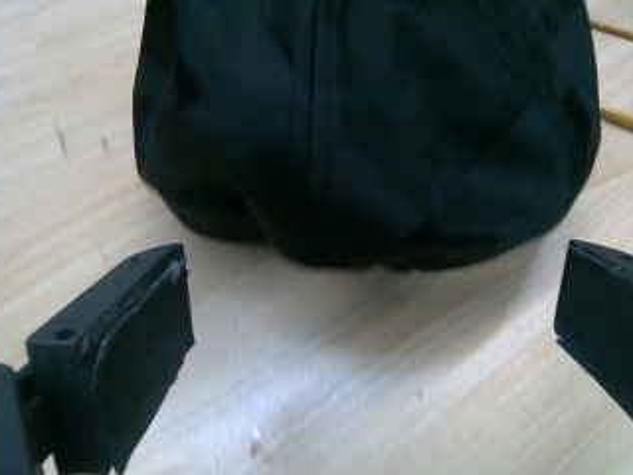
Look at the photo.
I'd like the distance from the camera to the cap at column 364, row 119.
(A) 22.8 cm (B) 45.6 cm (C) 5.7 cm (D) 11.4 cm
(D)

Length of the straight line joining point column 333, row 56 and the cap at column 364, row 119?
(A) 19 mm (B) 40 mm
(A)

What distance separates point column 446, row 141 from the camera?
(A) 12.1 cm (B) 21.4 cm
(A)

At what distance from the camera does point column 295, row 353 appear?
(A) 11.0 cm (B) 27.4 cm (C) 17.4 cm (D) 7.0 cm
(C)

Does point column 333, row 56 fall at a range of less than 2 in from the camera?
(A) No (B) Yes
(A)

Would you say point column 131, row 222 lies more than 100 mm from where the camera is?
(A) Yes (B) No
(A)

